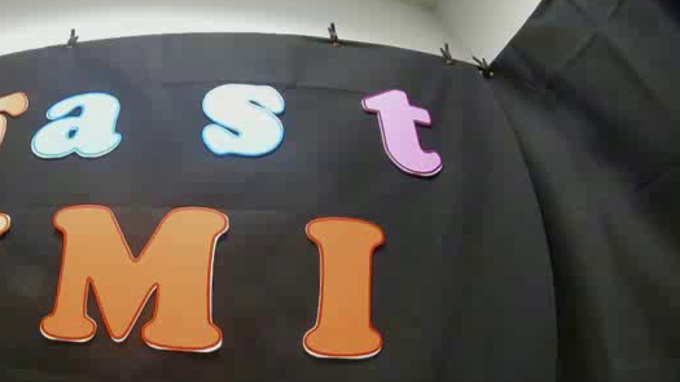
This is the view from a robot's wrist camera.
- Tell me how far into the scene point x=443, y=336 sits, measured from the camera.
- 0.822 m
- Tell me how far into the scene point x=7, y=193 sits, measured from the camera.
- 0.766 m
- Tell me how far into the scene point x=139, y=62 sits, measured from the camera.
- 1.033 m
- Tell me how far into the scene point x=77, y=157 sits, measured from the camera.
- 0.847 m
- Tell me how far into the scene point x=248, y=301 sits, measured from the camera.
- 0.757 m
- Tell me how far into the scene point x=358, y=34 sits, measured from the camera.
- 1.338 m
